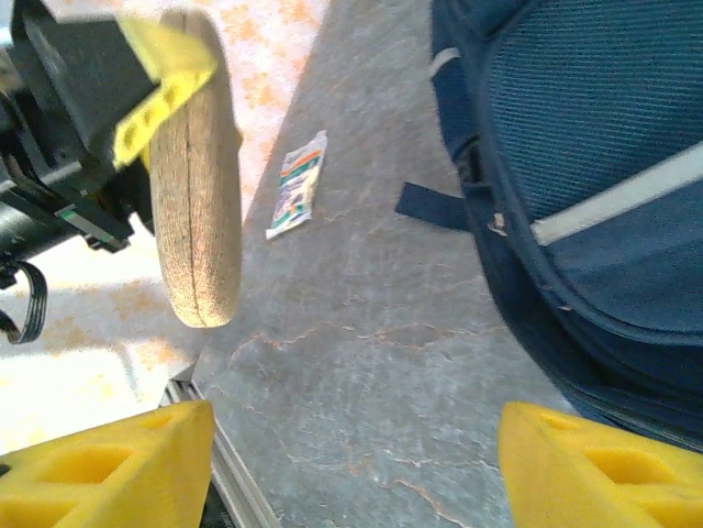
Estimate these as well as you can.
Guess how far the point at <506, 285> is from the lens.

8.7 inches.

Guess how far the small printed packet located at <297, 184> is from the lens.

20.2 inches.

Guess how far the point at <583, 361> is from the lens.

6.9 inches.

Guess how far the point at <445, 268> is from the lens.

12.3 inches.

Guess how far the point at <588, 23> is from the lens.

6.7 inches.

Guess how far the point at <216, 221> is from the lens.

7.4 inches.

